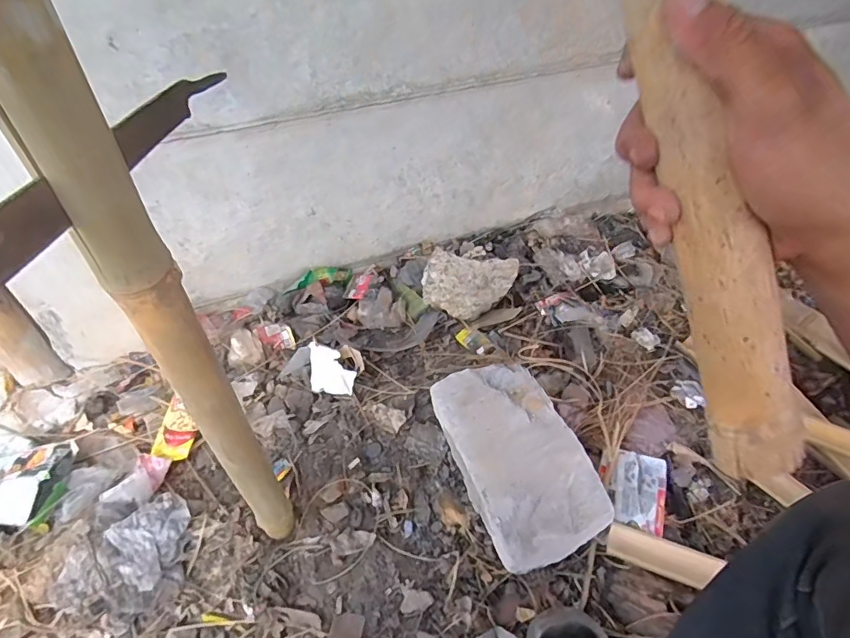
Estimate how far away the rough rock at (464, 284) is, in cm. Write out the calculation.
Opposite edges: (421, 279), (515, 279)
Actual size ≈ 22.9 cm
Size in the image = 515 − 421 = 94 px
Focal length ≈ 500 px
Distance from the camera = focal length × actual size / size in the image = 500 × 22.9 / 94 = 121.8 cm
